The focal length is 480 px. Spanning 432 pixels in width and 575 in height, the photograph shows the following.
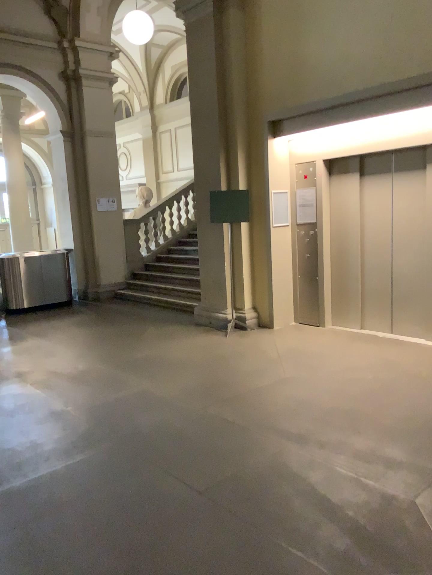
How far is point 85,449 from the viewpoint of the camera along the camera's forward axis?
3170 mm

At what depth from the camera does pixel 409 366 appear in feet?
14.6

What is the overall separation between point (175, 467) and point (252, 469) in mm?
463

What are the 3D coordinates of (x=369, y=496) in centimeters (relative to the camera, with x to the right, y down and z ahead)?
(80, 112, 249)

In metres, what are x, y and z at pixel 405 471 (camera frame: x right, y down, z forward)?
(1.08, 1.08, 2.70)

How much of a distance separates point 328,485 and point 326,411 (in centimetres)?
100

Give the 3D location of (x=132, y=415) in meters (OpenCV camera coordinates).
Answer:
(-0.63, 1.04, 3.68)

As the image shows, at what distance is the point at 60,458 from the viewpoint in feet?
10.1

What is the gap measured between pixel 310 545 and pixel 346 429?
48.0 inches

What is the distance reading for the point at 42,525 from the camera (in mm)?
2389

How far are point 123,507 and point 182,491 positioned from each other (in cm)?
32

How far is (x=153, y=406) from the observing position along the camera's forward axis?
3.84m

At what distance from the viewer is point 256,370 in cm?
458

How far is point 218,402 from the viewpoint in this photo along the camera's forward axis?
3.87 metres

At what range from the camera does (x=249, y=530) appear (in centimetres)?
229

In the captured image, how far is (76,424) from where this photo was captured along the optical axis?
3.56 metres
